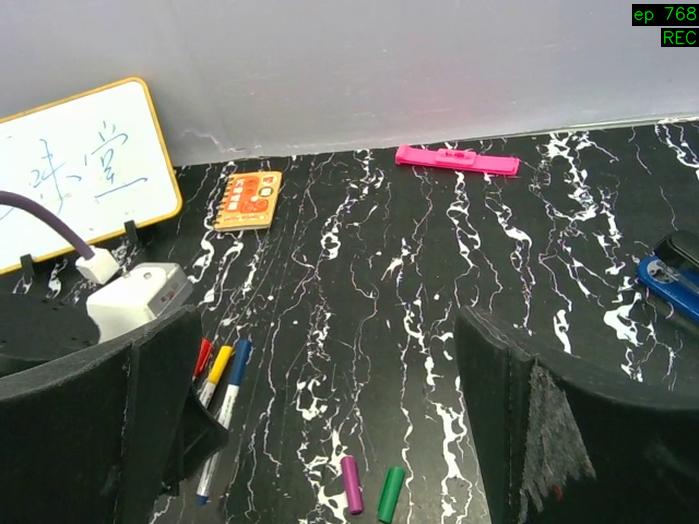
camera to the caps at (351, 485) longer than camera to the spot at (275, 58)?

No.

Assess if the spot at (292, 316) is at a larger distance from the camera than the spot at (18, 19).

No.

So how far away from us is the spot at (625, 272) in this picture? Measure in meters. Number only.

0.429

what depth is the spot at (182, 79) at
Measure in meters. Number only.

0.601

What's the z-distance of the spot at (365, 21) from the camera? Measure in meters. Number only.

0.507

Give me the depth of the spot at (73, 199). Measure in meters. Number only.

0.586

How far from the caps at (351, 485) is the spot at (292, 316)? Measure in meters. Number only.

0.189

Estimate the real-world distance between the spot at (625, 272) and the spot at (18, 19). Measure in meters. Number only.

0.799

